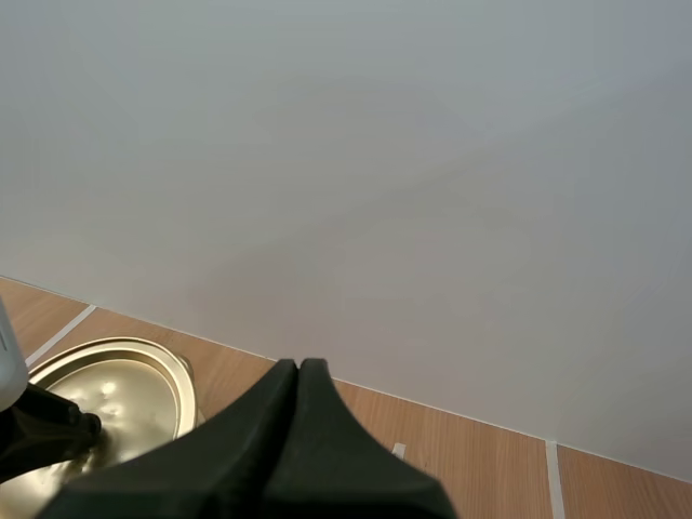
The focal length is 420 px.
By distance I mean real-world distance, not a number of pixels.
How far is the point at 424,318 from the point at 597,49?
0.26 metres

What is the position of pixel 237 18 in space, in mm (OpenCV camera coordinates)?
(-79, -173, 293)

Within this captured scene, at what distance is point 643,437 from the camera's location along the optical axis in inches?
16.76

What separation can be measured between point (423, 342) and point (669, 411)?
0.24m

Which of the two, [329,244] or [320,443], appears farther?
[329,244]

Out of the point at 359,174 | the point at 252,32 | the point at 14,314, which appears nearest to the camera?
the point at 252,32

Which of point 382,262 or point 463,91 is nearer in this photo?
point 463,91

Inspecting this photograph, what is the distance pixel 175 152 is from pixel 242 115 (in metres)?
0.09

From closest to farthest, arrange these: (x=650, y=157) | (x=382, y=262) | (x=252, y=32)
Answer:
(x=650, y=157), (x=252, y=32), (x=382, y=262)

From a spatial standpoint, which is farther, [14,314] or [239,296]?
[14,314]

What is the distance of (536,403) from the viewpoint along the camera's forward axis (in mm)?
443

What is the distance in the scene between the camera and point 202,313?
0.52 m

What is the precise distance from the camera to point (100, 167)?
422 millimetres

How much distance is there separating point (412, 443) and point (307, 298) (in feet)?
0.64

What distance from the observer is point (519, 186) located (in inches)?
12.07

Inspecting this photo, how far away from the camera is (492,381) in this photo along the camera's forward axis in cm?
44.1

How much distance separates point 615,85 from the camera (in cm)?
25.2

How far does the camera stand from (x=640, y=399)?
39.8 centimetres

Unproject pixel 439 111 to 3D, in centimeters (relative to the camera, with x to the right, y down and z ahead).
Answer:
(6.3, -10.6, 29.1)

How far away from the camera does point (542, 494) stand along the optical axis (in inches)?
16.60

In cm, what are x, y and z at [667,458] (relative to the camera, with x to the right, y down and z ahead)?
(33.3, 20.4, 43.4)

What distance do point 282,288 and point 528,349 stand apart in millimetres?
254
